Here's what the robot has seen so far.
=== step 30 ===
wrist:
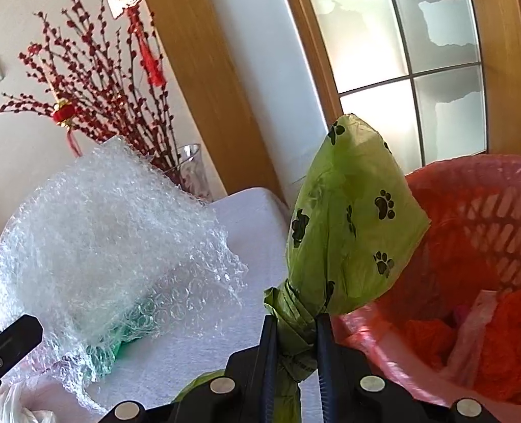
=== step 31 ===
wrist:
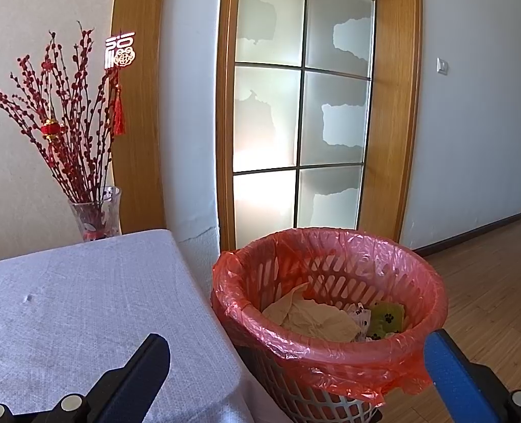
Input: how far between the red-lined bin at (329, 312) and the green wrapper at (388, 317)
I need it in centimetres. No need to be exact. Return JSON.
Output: {"answer_cm": 10}
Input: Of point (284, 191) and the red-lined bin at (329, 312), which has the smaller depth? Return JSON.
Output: {"answer": "red-lined bin at (329, 312)"}
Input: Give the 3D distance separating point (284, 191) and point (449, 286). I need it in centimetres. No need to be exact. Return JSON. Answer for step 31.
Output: {"answer_cm": 108}
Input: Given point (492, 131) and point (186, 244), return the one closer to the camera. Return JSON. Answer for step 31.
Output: {"answer": "point (186, 244)"}
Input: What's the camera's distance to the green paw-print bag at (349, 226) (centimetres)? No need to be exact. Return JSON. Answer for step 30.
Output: {"answer_cm": 13}
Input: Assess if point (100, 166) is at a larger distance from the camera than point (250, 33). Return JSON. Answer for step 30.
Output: {"answer": false}
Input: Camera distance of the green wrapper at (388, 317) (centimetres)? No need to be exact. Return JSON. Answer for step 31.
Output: {"answer_cm": 44}
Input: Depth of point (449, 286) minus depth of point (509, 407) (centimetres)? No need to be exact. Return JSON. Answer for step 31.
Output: {"answer_cm": 148}
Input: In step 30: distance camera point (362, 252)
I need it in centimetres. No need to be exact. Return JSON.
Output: {"answer_cm": 13}
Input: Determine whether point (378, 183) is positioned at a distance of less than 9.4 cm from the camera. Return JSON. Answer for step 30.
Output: {"answer": false}
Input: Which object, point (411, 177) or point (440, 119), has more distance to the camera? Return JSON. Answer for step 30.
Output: {"answer": "point (440, 119)"}
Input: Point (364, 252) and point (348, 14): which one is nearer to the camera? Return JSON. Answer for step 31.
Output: {"answer": "point (364, 252)"}
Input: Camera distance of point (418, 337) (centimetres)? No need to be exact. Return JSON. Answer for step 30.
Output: {"answer_cm": 29}
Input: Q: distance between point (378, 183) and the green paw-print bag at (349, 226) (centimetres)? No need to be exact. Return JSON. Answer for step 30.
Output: {"answer_cm": 3}
